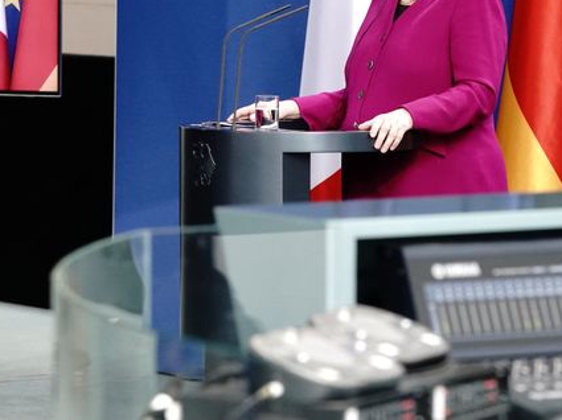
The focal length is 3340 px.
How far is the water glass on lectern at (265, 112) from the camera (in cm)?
713.3
